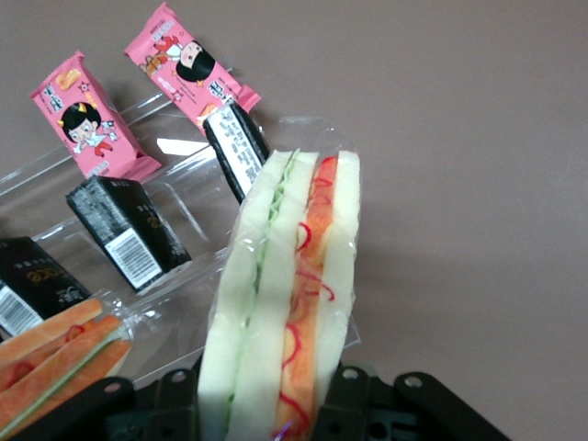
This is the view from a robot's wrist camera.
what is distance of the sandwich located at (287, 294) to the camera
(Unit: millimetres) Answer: Roughly 125 mm
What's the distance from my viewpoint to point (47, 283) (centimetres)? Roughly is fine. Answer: Roughly 24 cm
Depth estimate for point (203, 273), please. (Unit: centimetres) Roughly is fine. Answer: Roughly 22 cm
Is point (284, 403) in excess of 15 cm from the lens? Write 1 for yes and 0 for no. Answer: 0
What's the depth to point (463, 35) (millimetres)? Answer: Roughly 338 mm
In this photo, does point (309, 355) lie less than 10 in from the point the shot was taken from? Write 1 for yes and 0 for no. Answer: 1
